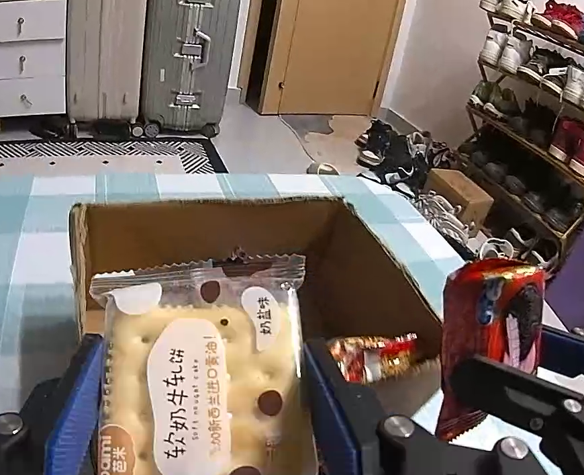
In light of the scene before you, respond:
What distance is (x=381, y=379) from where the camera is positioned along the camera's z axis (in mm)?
230

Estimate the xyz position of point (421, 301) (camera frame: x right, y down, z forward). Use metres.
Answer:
(0.100, 0.047, 0.302)

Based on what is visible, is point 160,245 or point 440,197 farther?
point 440,197

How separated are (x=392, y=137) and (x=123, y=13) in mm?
1722

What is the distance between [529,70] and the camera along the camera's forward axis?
1568 millimetres

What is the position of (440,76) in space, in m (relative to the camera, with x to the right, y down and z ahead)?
(1.112, -1.125, 2.681)

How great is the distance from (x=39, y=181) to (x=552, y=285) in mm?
2003

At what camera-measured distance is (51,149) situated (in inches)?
68.92

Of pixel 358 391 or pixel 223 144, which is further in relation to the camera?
pixel 223 144

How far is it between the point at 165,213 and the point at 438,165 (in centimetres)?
223.9

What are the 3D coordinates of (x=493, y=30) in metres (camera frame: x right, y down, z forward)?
(1.094, -1.027, 1.755)

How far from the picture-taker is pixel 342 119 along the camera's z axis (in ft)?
10.200

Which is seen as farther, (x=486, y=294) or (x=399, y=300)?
(x=399, y=300)

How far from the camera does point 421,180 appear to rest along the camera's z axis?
7.247 feet

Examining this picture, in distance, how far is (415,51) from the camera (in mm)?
2888

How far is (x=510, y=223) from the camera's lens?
192.1 centimetres

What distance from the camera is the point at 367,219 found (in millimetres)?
639

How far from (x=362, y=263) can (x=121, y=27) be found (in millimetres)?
1888

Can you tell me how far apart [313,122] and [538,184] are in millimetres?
1645

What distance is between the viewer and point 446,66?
2.609 m

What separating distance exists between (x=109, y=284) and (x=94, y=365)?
30mm

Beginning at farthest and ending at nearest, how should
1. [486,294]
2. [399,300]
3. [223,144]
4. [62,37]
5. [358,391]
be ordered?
[223,144] → [62,37] → [399,300] → [486,294] → [358,391]

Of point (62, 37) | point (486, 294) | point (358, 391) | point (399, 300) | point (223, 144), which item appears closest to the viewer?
point (358, 391)
